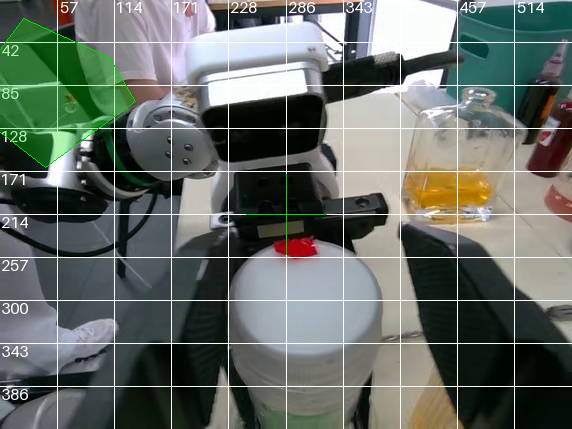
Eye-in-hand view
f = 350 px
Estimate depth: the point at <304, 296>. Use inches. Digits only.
3.4

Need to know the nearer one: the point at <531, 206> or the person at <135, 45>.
point at <531, 206>

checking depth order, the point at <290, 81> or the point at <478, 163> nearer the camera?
point at <290, 81>

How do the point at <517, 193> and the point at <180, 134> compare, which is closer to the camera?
point at <180, 134>

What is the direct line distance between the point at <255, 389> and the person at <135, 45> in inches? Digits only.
36.4

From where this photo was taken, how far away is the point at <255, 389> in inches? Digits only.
3.5

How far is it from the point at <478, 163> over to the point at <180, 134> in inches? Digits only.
11.5

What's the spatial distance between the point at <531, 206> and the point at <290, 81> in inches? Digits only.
16.9

